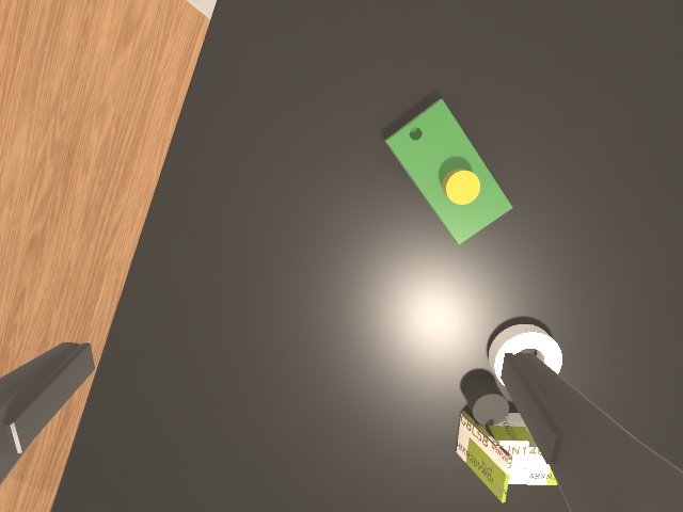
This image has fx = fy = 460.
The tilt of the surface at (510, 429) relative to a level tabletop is 90 deg.
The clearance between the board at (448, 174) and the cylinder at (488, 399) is 148 mm.
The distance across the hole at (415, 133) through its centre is 11 mm.
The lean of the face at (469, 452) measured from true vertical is 21 deg.
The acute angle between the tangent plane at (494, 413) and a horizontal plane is 0 deg.
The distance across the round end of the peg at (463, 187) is 29 mm.
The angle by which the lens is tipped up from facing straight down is 16 deg.
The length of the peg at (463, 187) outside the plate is 16 mm.
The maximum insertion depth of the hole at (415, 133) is 9 mm.
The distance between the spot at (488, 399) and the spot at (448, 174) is 220 mm.
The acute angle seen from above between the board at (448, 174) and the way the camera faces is 36 deg.
